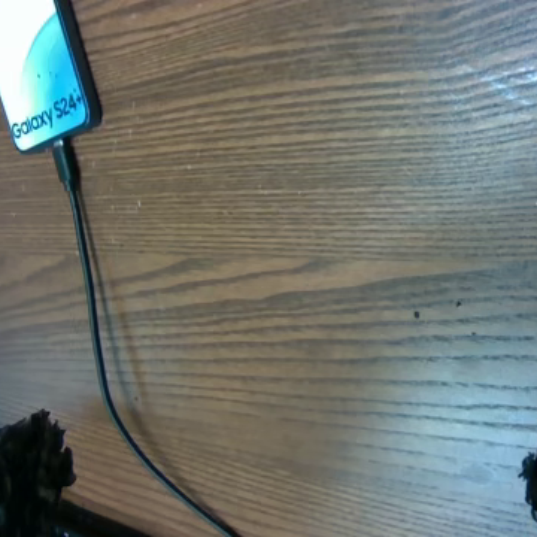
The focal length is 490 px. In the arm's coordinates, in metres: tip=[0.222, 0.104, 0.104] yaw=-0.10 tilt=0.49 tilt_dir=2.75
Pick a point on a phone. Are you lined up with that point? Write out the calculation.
Phone: pixel (29, 32)
Going straight down, the gripper lands at: (439, 279)
Error right in the image ≈ -0.225 m
Error up in the image ≈ 0.107 m
Image right, in the arm's axes = (cos(yaw), sin(yaw)) = (cos(-0.10), sin(-0.10)) = (0.995, -0.100)
Image up, in the arm's axes = (-sin(yaw), cos(yaw)) = (0.100, 0.995)
Move = error right * image right + error up * image up = -0.225 * (0.995, -0.100) + 0.107 * (0.100, 0.995) = (-0.213, 0.129) m
New position = tip + move = (0.222, 0.104) + (-0.213, 0.129) = (0.009, 0.233) m
Distance to move = sqrt((-0.213)^2 + 0.129^2) = 0.249 m
Lined up (within 0.02 m)? 0.249 >= 0.02, so no
